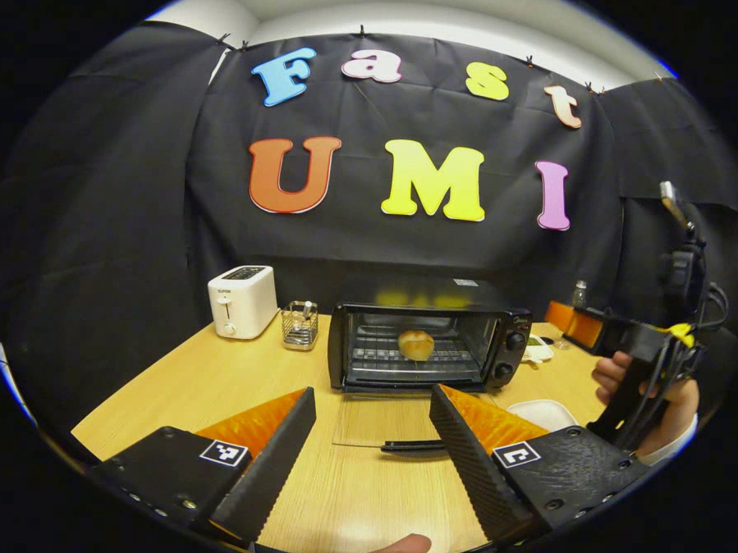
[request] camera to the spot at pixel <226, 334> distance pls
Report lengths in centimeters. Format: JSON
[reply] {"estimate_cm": 55.9}
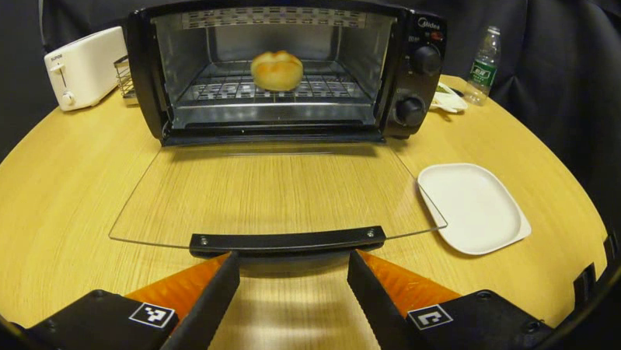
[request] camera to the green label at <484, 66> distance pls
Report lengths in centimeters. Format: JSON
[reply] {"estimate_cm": 36.9}
